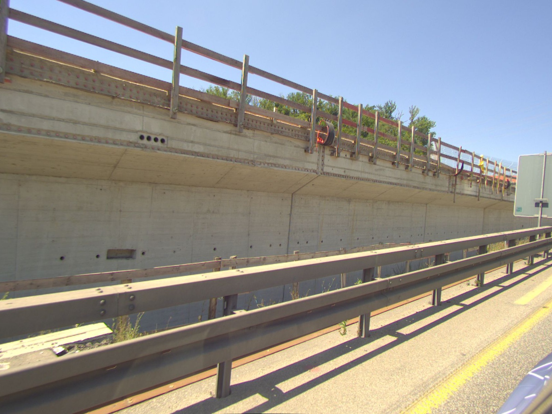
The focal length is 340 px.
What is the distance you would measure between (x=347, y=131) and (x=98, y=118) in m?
7.09

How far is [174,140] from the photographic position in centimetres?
674

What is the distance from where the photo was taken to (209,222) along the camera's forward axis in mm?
8616

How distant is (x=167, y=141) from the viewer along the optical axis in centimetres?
666

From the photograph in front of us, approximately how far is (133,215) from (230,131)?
2.75 meters

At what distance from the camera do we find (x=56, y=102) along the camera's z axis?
17.5 ft

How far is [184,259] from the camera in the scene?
8146 millimetres

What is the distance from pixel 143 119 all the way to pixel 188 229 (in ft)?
9.46

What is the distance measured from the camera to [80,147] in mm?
5757

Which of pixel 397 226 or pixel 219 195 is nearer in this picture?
pixel 219 195

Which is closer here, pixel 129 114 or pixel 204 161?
pixel 129 114

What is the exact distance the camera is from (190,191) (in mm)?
8199

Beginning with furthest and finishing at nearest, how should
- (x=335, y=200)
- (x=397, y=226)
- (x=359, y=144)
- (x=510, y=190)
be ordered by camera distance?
(x=510, y=190) > (x=397, y=226) > (x=335, y=200) > (x=359, y=144)

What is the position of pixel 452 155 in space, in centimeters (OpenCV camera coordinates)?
(836, -235, 1650)

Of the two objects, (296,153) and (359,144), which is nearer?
(296,153)

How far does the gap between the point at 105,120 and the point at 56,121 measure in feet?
2.48

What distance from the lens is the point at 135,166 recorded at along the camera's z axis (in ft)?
22.3

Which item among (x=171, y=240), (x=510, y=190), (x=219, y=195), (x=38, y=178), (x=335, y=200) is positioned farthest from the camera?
(x=510, y=190)

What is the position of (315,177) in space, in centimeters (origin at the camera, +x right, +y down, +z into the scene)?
(116, -84, 1006)

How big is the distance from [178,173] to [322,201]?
5.53 m

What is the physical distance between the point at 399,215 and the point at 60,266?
523 inches

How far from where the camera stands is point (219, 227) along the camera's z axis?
347 inches

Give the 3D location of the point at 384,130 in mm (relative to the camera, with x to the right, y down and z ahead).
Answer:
(3787, -2545, 12039)
